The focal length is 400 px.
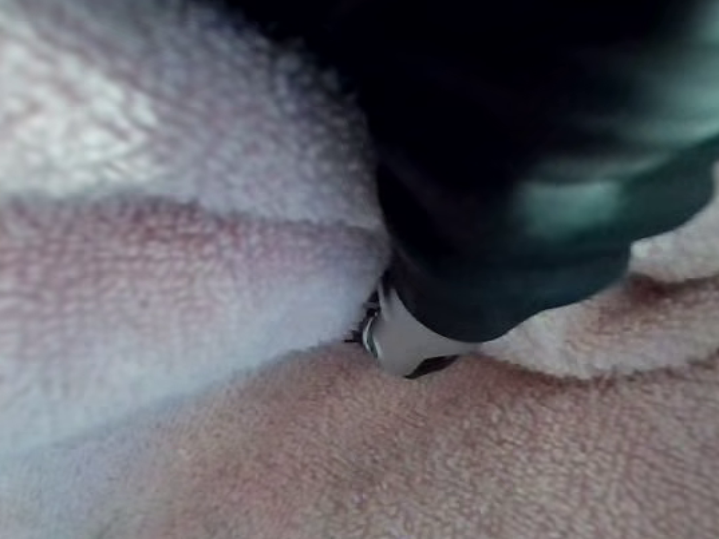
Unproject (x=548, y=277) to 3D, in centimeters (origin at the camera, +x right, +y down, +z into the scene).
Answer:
(3.3, 0.2, 7.0)

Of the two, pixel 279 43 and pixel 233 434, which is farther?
pixel 233 434

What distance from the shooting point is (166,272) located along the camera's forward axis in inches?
2.55

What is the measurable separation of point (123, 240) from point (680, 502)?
0.354 feet

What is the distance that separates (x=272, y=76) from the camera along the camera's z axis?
0.06 m

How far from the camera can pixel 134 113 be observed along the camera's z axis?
0.169 feet

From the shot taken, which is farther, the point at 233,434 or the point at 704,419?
the point at 233,434

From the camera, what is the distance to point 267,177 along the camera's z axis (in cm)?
6.4

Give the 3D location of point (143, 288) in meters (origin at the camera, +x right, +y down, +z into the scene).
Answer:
(-0.035, 0.003, 0.064)

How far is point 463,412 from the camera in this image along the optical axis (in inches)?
3.66

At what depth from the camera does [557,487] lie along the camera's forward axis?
0.08m

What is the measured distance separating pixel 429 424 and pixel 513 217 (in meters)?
0.06

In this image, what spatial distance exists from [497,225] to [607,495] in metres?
0.06

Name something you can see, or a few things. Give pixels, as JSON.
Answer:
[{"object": "pink towel", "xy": [181, 339]}]

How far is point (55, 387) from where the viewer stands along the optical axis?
0.202ft

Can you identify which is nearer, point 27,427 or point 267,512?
point 27,427

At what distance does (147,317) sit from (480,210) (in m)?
0.06

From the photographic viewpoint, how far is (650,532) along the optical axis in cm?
7.4
